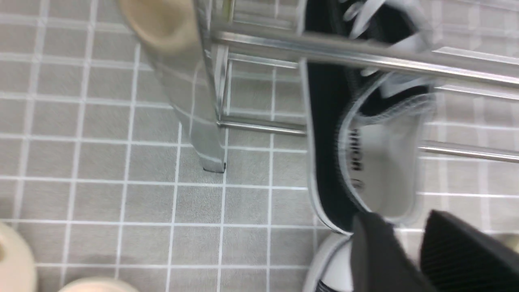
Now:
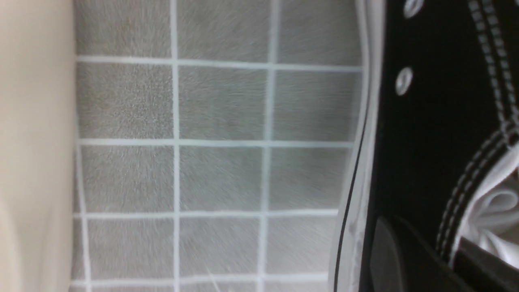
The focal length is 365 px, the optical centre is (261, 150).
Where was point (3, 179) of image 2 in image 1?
out of view
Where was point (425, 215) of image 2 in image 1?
on the gripper
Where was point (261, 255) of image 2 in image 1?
out of view
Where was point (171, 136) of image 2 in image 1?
out of view
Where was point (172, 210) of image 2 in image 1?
out of view
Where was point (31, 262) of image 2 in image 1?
out of view
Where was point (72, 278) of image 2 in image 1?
out of view
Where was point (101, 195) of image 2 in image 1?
out of view
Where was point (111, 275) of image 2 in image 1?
out of view
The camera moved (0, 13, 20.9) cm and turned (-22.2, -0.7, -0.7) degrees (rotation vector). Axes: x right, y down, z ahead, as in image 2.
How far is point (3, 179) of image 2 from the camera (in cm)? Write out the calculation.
Match in image 1: out of view, so can't triangulate
Estimated depth ≈ 13.9 cm
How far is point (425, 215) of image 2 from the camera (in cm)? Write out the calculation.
Match in image 1: it moves with the camera, so can't triangulate
Estimated depth ≈ 9.8 cm
